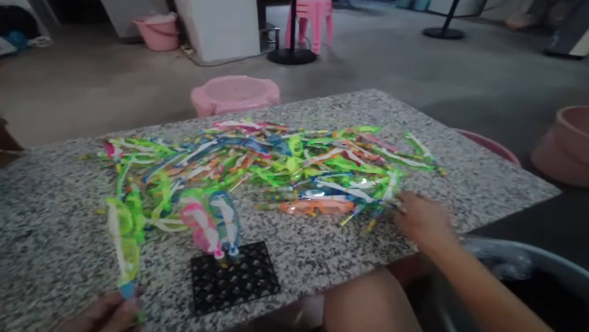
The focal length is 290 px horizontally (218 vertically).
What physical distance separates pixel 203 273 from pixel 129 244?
0.13 meters

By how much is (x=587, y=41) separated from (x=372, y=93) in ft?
9.71

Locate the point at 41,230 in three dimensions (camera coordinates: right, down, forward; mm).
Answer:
(-433, 141, 532)

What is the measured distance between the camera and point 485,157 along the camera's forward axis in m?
0.69

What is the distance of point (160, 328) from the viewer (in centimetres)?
42.0

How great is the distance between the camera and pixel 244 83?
1.11 metres

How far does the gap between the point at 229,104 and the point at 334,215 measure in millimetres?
686

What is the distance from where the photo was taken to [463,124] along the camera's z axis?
1.71 metres

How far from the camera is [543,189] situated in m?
0.62

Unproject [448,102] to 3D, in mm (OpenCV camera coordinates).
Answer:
(1016, -559, 1885)

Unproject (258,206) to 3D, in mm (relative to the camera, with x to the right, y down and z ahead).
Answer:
(-67, 93, 564)

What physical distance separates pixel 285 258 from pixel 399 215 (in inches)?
7.86

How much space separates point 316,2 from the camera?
219.7 cm

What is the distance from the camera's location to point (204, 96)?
1.04m

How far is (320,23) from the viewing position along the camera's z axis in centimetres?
239.4

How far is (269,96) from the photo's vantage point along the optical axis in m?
1.07
